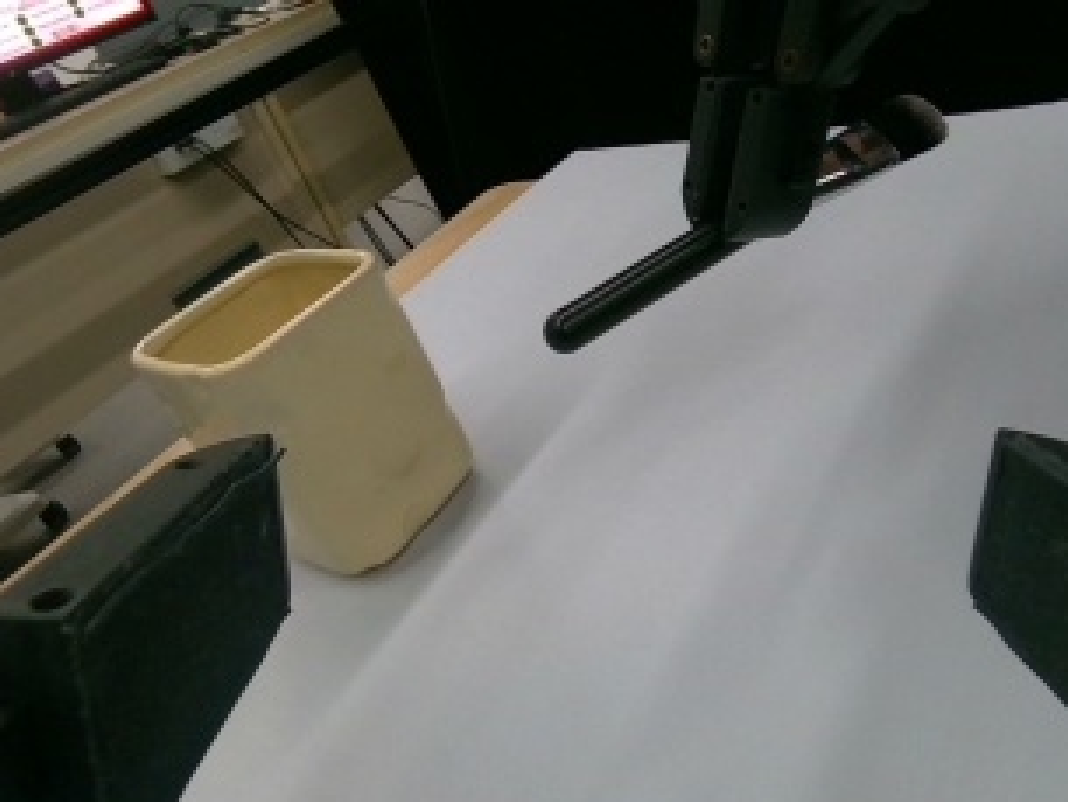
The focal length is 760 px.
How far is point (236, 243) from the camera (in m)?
1.502
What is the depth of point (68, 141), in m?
1.242
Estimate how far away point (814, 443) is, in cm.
29.0
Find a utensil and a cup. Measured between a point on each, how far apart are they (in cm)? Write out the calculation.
Utensil: at (646, 288), depth ≈ 20.5 cm
Cup: at (313, 411), depth ≈ 26.5 cm
Gap in the image plane ≈ 11.3 cm
Depth gap = 26.5 - 20.5 = 6.0 cm
Straight-line distance = √(gap in the image plane² + depth gap²) = √(11.3² + 6.0²) = 12.8 cm
